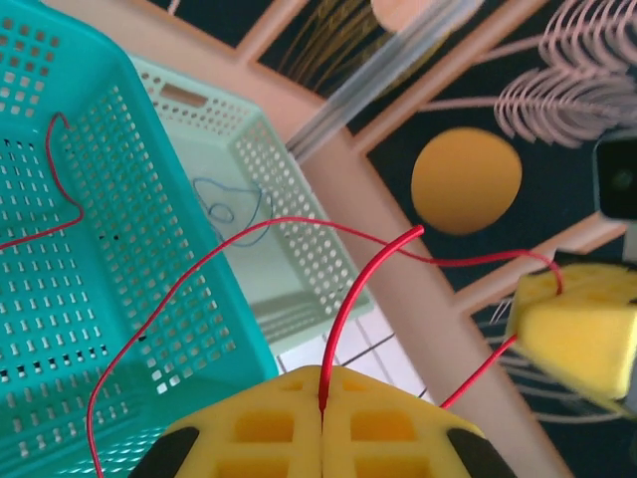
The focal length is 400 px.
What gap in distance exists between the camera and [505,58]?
63.0 centimetres

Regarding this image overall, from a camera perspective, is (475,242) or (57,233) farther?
(475,242)

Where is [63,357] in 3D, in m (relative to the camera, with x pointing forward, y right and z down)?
(0.273, -0.177, 0.081)

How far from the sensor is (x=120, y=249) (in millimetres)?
320

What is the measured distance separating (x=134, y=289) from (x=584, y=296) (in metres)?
0.295

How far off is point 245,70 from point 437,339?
0.542 meters

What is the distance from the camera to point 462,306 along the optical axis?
26.28 inches

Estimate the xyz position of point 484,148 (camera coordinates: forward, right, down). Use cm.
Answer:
(64.9, 27.8, -15.3)

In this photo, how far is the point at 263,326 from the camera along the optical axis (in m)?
0.437

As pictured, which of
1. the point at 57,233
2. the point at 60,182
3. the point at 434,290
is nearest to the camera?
the point at 57,233

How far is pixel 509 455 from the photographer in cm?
62.8

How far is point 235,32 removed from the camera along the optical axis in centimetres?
51.8

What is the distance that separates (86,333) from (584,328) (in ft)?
1.019

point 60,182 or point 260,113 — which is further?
point 260,113

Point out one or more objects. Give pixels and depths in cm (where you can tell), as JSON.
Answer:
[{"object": "pale green basket", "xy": [299, 249], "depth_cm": 53.7}, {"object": "red cable", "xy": [339, 323]}, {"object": "blue-grey cable", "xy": [234, 209]}]

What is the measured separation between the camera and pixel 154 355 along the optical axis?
297 mm

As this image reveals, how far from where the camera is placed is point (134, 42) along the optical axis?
18.13 inches

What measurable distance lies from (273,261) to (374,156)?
0.342 metres
